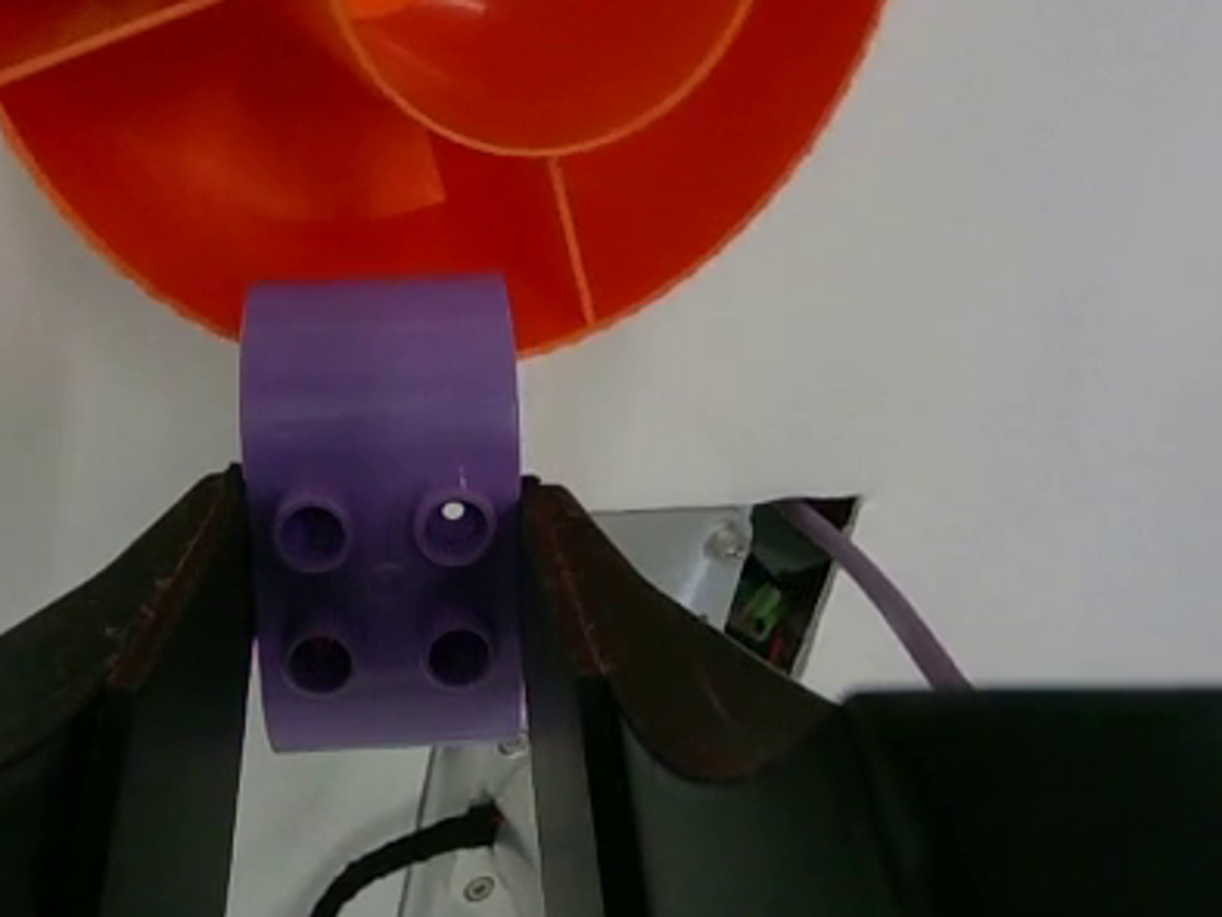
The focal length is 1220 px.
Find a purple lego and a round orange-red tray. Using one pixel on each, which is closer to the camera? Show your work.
Purple lego: at (380, 433), depth: about 13.9 cm
Round orange-red tray: at (206, 144), depth: about 23.9 cm
Compare the depths: 13.9 < 23.9
Closer: purple lego
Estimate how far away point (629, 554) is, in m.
0.34
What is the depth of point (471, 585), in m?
0.15
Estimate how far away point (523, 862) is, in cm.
34.8
